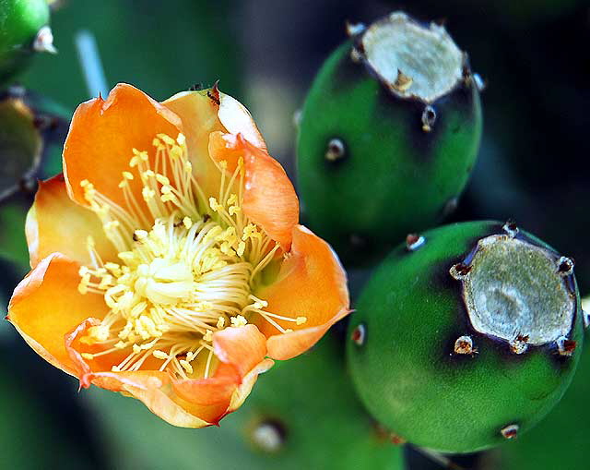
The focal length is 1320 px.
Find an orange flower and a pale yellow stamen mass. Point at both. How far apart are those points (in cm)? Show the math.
Orange flower: pixel (171, 256), depth: about 24.2 cm
Pale yellow stamen mass: pixel (174, 263), depth: about 24.3 cm
Offset in the image plane: about 0.1 cm
Depth offset = 24.3 - 24.2 = 0.1 cm
Distance = sqrt(offset in the image plane^2 + depth offset^2) = sqrt(0.1^2 + 0.1^2) = 0.1 cm
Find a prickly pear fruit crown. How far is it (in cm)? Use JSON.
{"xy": [517, 293], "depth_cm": 22.6}
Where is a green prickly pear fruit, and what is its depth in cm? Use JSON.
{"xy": [387, 134], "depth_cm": 24.6}
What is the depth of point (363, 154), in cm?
25.0
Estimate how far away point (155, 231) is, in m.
0.245
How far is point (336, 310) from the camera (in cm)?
22.1
